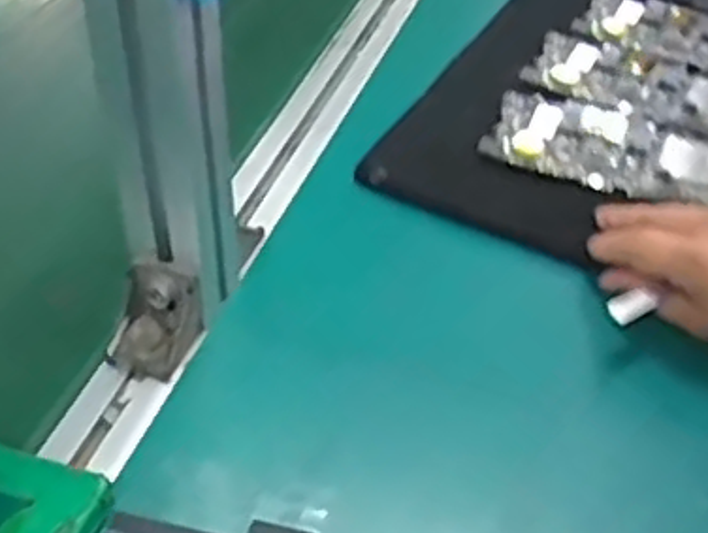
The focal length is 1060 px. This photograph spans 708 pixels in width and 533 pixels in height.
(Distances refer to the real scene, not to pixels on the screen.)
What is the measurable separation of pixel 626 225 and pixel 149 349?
0.820ft

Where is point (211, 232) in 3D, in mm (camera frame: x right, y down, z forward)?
(-70, -16, 526)

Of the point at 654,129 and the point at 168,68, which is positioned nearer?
the point at 168,68

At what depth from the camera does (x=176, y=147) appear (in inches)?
18.94

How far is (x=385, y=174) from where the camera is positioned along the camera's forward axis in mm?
619

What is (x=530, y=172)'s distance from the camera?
615 mm

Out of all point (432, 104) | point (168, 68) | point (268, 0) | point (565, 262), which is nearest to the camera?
point (168, 68)

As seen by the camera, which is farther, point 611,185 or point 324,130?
point 324,130

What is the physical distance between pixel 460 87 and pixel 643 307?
0.696 ft

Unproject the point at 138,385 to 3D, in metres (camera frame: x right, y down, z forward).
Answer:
(-0.106, 0.059, 0.519)

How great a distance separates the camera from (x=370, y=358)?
1.911 feet

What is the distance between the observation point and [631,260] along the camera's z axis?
0.533 meters

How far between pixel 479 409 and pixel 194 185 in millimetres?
176

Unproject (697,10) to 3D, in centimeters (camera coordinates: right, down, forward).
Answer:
(23.5, -17.4, 73.9)

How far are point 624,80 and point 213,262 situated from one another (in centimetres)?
30.3

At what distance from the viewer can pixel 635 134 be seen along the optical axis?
0.644 meters

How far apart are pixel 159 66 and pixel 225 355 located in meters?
0.176

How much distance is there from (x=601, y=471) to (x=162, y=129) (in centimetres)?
25.3

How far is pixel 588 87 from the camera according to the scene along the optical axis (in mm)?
680

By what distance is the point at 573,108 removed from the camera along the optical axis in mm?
645

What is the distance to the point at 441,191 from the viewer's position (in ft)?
2.009

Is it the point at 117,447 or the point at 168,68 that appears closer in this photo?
the point at 168,68

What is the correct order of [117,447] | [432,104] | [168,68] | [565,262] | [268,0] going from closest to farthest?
[168,68]
[117,447]
[565,262]
[432,104]
[268,0]
